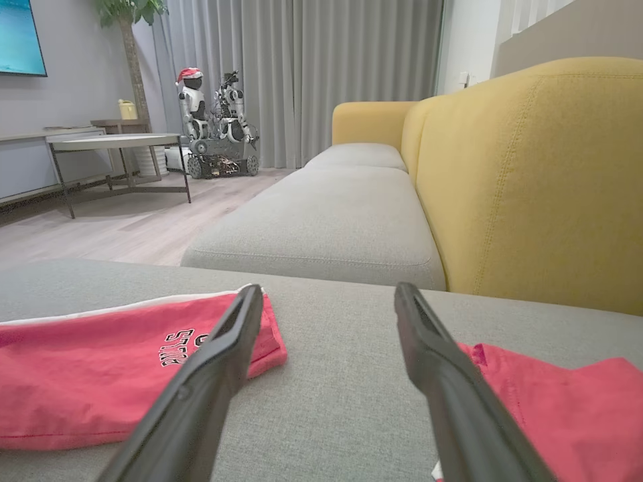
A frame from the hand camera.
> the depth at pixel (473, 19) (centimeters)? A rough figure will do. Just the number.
201
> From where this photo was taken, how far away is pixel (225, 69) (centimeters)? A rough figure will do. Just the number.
370
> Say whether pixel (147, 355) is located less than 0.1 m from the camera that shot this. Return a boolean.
false
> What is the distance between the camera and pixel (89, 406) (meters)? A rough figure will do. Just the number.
0.22
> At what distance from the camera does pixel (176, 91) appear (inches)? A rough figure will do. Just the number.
148
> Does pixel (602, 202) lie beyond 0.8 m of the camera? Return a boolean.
false
